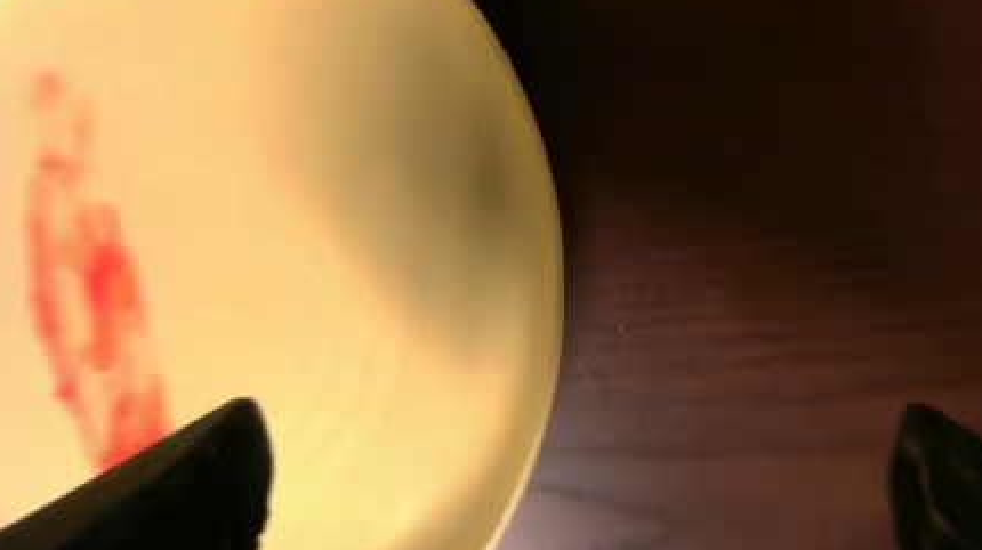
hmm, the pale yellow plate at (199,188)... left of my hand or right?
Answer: Left.
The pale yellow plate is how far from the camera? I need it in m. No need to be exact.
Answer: Around 0.16 meters.
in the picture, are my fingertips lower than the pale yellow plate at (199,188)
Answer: Yes.
